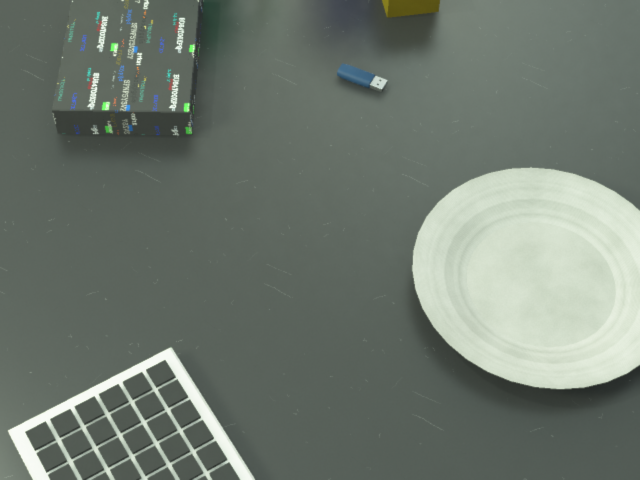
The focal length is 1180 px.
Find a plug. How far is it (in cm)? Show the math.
Position in the image: (361, 77)
Endpoints: (339, 69), (385, 86)
Span in pixels = √((385 − 339)² + (86 − 69)²) = 49 px
Physical span ≈ 4.4 cm
Depth = focal length × physical span / span in pixels = 1180 × 4.4 / 49 = 106.0 cm
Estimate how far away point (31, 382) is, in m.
0.870
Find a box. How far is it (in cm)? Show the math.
Position in the image: (129, 67)
Endpoints: (60, 65), (197, 68)
Span in pixels = √((197 − 60)² + (68 − 65)²) = 137 px
Physical span ≈ 11.7 cm
Depth = focal length × physical span / span in pixels = 1180 × 11.7 / 137 = 100.8 cm
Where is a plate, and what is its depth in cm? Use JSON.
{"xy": [534, 277], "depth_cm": 92.6}
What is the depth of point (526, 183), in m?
0.965
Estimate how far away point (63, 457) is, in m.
0.818
